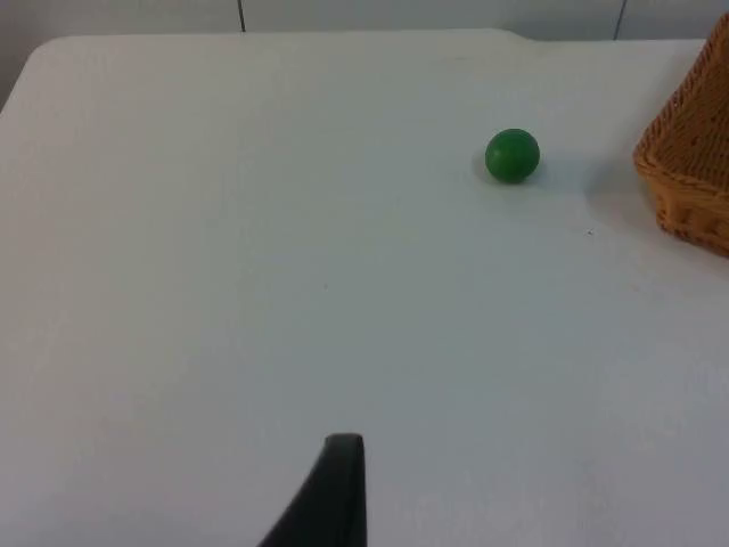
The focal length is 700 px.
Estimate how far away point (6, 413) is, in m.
0.446
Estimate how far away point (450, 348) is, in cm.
48.0
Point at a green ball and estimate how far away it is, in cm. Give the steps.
Pixel: (512, 155)
Edge pixels: (484, 156), (539, 156)
Span in pixels = 539 - 484 = 55 px
Actual span ≈ 4.4 cm
Distance = focal length · actual span / span in pixels = 700 · 4.4 / 55 = 56.0 cm
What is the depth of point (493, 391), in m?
0.457
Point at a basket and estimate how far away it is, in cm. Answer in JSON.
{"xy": [688, 160], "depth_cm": 58.1}
